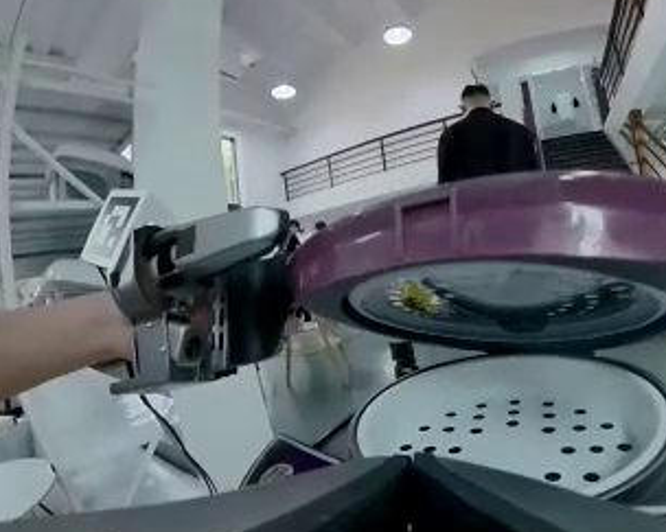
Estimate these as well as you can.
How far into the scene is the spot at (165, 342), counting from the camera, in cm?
Close to 23.2cm.

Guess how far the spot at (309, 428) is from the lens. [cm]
Around 189.5cm.

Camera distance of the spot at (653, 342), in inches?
59.8in.

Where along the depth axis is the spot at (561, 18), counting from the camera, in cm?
It's about 453.7cm away.

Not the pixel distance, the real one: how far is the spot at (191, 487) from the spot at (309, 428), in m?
I get 0.747m.

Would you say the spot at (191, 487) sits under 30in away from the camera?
no

